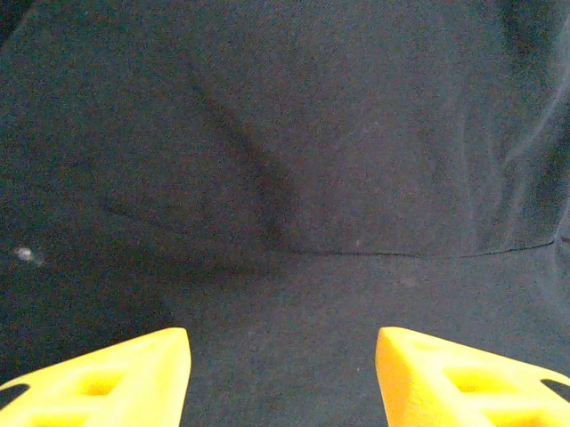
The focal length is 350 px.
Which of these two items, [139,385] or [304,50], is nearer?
[139,385]

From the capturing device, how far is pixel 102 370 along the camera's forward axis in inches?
2.77

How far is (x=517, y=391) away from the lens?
0.060 meters

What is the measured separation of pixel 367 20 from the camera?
12.9 cm

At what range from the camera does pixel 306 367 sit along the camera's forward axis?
13.7cm

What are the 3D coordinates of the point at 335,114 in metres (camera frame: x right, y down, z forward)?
(0.020, -0.037, 0.129)

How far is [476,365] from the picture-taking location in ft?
0.230

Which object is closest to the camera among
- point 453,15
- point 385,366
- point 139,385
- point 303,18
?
point 139,385

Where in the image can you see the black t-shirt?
(294, 151)

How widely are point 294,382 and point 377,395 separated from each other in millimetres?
48

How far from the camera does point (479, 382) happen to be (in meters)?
0.071

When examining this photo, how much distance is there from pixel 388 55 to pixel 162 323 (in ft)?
0.420

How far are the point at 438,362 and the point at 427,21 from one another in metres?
0.135

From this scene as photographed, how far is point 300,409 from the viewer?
0.137 meters

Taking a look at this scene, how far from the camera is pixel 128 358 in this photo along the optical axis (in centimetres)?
7.3

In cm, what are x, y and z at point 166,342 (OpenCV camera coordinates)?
(-2.6, 2.9, 8.0)
